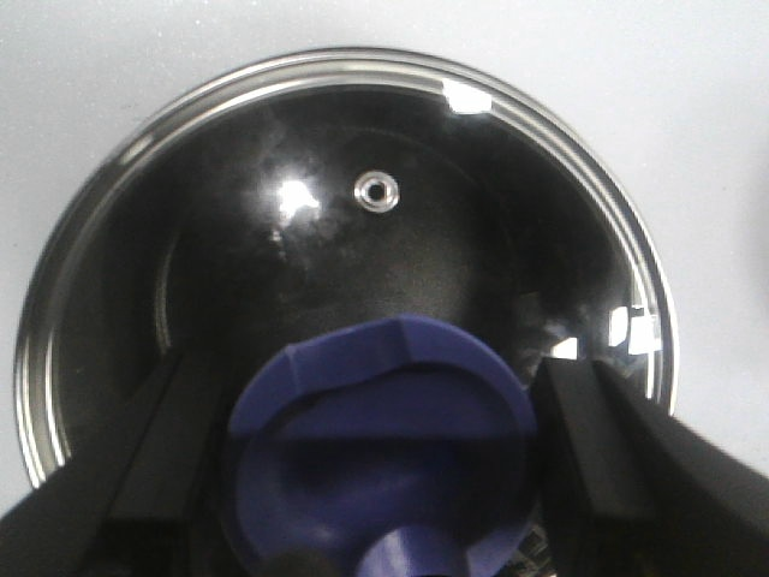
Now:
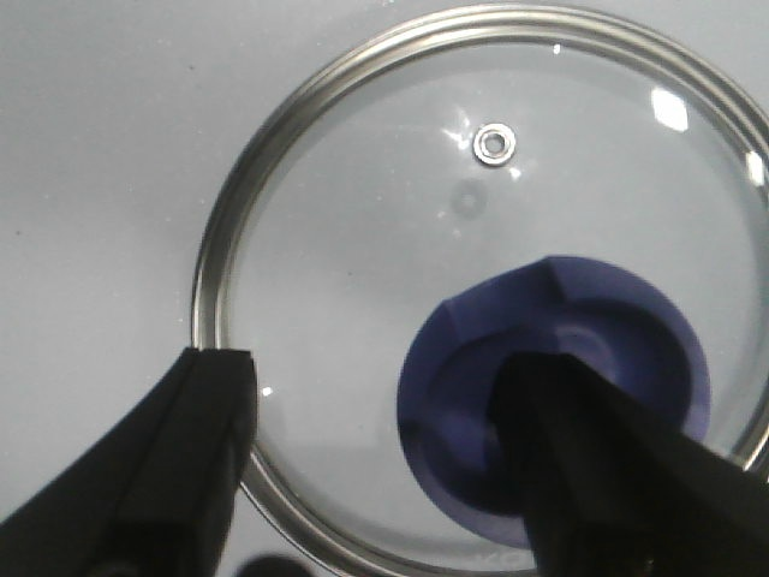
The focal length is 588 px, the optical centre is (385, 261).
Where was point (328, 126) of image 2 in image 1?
out of view
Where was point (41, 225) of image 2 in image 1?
out of view
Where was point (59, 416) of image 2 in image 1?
out of view
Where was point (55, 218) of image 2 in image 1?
out of view
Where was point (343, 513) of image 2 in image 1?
out of view
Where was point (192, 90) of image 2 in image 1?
out of view
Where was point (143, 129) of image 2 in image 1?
out of view
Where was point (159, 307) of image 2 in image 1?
out of view
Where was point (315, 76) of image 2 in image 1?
out of view
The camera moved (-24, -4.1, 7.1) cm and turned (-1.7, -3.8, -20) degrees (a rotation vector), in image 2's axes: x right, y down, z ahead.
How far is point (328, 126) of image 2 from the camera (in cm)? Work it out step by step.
In image 1: out of view, so can't triangulate
Depth by eye ≈ 15.8 cm
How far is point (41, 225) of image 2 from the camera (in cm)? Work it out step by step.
In image 1: out of view, so can't triangulate
Depth by eye ≈ 16.3 cm
